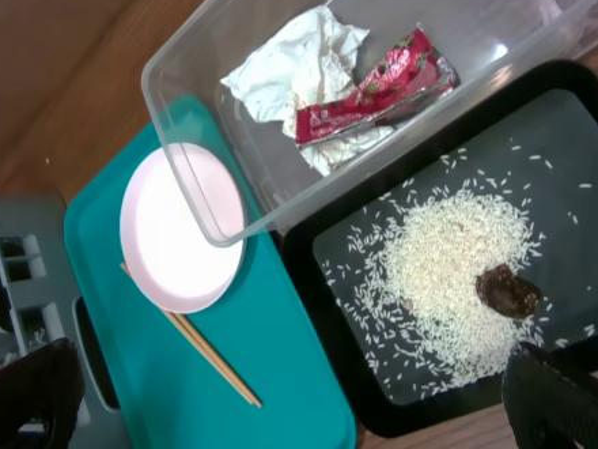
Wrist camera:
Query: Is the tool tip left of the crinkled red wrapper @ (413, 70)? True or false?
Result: true
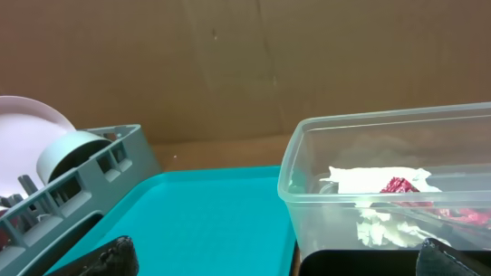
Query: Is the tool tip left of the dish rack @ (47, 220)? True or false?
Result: false
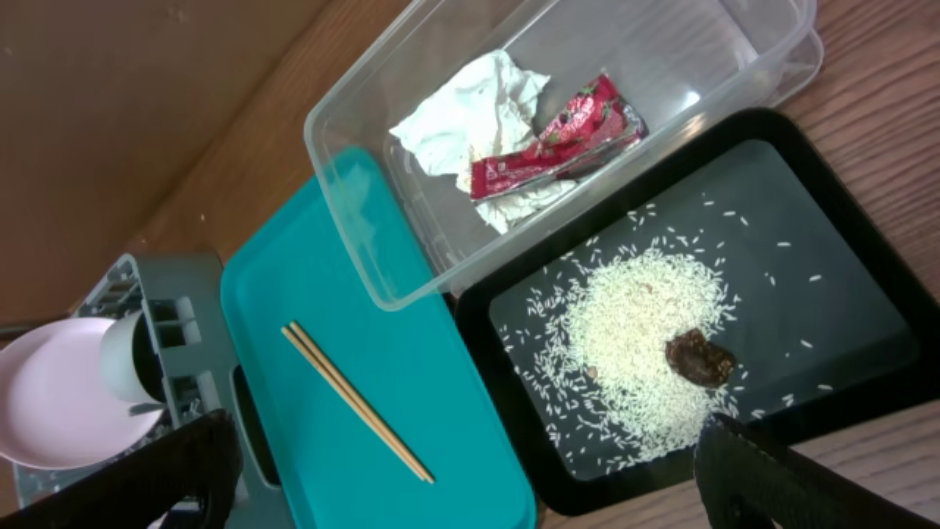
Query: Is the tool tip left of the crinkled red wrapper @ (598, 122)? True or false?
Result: true
